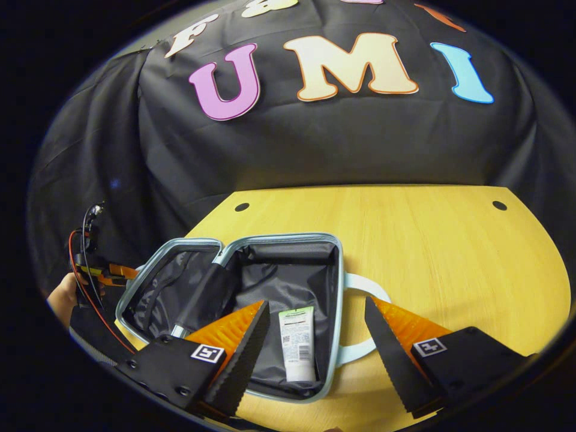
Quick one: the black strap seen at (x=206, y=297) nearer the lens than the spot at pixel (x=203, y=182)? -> yep
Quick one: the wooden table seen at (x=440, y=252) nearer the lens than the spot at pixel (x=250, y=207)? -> yep
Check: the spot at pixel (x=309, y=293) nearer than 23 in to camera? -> yep
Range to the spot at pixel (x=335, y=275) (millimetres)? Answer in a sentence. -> The depth of the spot at pixel (x=335, y=275) is 286 mm.
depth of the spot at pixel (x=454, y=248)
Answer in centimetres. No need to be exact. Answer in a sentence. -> The spot at pixel (x=454, y=248) has a depth from the camera of 30 cm.
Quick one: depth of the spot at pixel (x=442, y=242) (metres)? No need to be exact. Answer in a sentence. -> The estimated depth of the spot at pixel (x=442, y=242) from the camera is 0.33 m.
